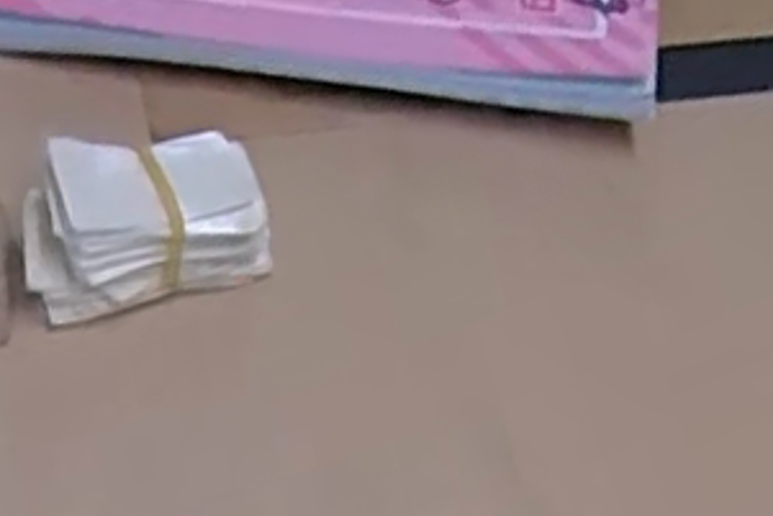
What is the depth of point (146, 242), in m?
0.44
